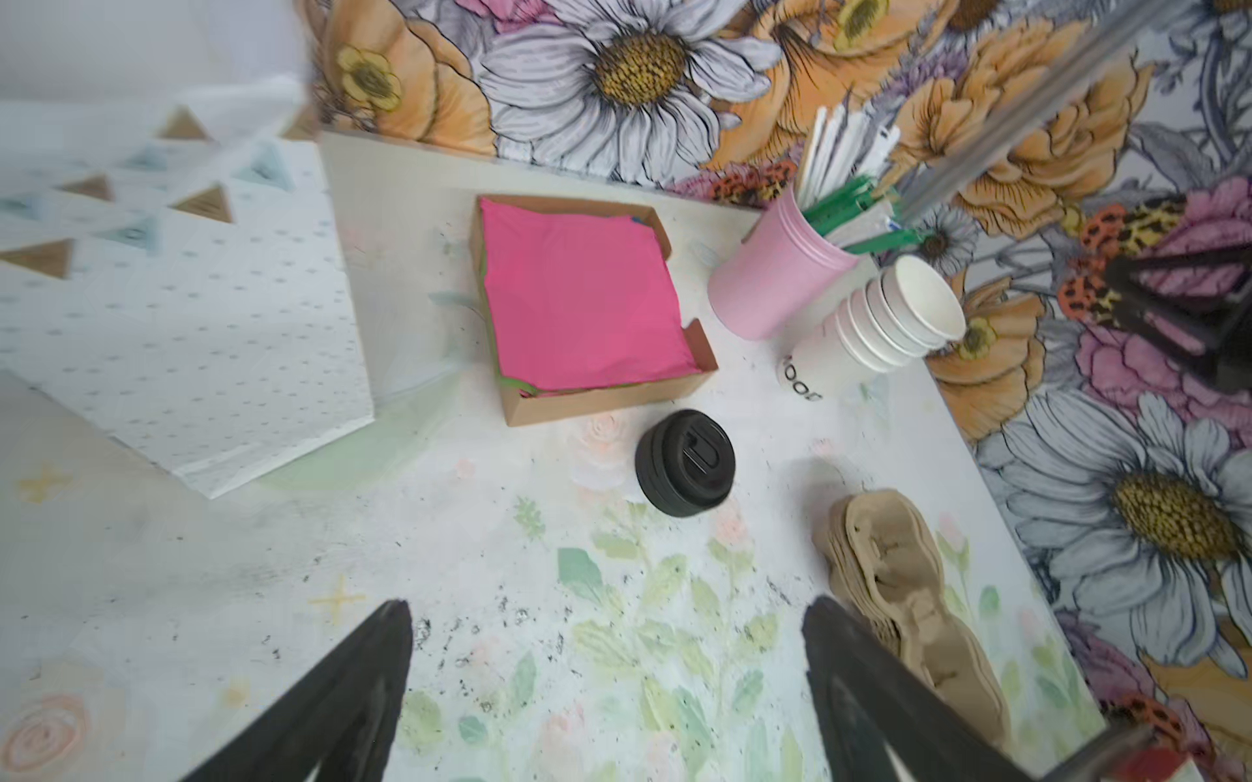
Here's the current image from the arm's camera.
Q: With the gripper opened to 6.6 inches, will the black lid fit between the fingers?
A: yes
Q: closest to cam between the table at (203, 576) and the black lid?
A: table
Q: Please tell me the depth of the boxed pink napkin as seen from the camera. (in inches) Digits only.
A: 17.1
